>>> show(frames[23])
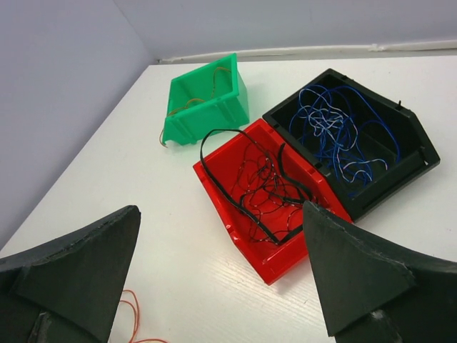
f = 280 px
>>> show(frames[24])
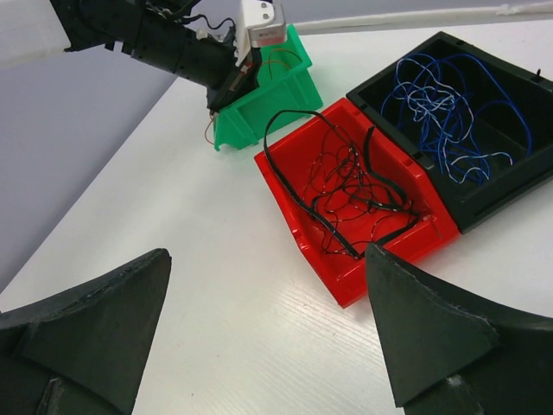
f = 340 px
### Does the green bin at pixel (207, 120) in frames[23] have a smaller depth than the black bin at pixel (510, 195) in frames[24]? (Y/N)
N.

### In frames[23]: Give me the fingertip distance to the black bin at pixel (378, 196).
23.9 centimetres.

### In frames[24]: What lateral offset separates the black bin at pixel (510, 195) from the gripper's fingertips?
20.0 centimetres to the right.

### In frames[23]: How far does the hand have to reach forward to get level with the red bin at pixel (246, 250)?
5.4 centimetres.

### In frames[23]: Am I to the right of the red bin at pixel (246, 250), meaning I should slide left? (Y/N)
N.

